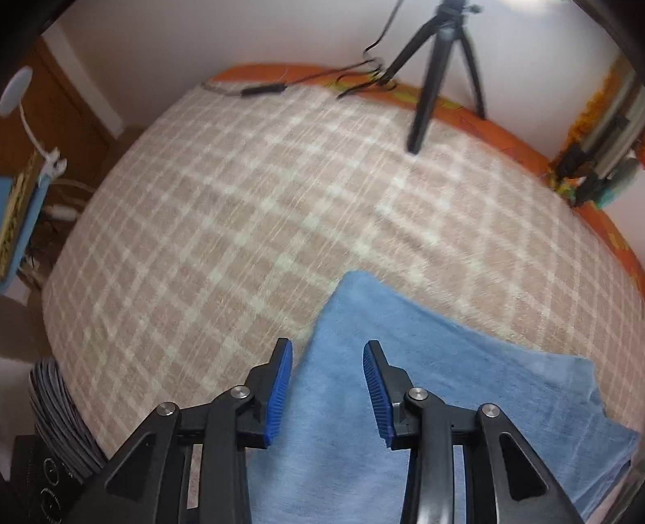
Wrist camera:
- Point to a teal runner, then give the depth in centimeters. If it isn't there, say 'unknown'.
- unknown
